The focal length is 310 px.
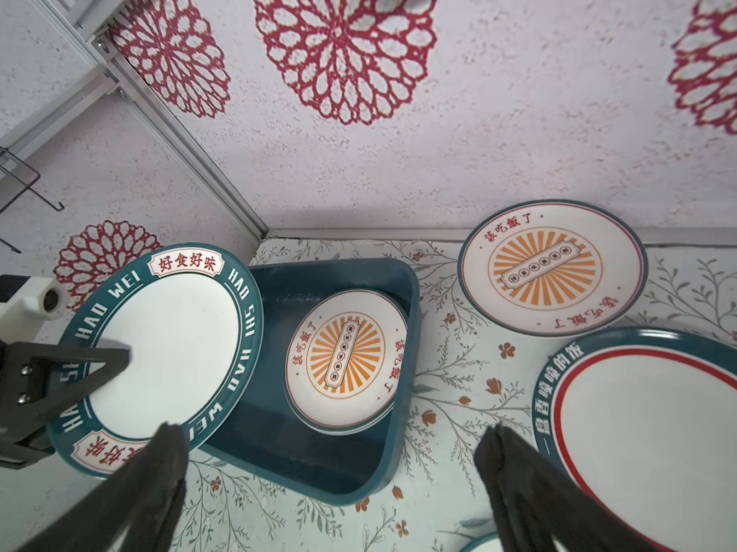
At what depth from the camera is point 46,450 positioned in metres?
0.225

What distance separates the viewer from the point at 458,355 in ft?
1.210

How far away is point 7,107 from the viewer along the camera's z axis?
0.364 meters

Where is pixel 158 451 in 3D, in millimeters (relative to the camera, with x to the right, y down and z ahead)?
(-56, 43, 78)

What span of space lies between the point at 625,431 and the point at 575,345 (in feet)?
0.232

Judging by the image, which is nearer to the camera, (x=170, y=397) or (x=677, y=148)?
(x=170, y=397)

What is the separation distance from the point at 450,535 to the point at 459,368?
0.142m

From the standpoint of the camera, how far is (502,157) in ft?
1.274

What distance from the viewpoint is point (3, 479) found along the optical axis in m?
0.395

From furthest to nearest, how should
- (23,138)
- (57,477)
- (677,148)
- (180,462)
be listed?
(57,477) → (23,138) → (677,148) → (180,462)

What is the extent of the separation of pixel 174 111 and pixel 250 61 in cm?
22.5

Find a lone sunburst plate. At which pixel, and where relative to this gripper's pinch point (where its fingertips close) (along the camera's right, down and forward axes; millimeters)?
(552, 267), offset (219, -58, 283)

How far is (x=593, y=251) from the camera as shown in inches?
14.59

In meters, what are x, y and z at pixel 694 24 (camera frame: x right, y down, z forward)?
(0.245, -0.179, 0.253)

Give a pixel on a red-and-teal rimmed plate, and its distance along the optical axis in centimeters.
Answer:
(667, 430), 27.1 centimeters

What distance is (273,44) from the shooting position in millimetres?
361

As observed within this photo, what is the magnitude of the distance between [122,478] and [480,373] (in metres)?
0.337

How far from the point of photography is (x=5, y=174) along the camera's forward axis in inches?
13.74

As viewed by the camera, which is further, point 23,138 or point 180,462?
point 23,138
